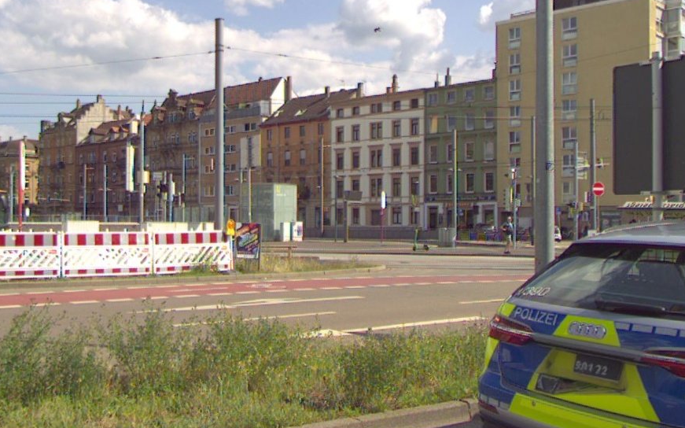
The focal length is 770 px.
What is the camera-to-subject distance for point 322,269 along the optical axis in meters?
19.8

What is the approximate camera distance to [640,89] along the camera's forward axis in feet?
33.4

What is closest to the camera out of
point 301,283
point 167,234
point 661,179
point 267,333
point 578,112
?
point 267,333

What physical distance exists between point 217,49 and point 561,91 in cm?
6667

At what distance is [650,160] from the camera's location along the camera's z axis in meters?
10.00

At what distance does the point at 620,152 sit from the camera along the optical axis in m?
10.5

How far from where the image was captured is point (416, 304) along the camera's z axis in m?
13.3

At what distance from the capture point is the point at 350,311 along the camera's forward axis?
12243mm

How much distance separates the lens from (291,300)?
13.2 m

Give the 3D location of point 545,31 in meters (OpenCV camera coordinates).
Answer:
(2.10, -1.87, 8.60)

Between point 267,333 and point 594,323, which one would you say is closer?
point 594,323

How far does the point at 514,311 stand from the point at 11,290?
11.5 meters

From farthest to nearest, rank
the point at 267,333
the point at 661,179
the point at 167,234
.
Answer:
the point at 167,234 → the point at 661,179 → the point at 267,333

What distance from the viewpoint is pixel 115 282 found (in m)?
15.3

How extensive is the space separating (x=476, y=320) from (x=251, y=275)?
14.0 metres

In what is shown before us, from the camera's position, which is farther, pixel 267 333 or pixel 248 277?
pixel 248 277

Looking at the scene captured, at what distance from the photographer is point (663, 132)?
397 inches

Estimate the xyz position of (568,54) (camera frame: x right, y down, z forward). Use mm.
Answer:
(22675, -15700, 83530)

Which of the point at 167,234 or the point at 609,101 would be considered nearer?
the point at 609,101

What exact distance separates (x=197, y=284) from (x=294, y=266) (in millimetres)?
4544

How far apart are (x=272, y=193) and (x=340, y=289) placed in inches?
1681

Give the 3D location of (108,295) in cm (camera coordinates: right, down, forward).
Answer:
(-410, 137, 1311)

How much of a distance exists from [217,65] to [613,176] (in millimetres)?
14565
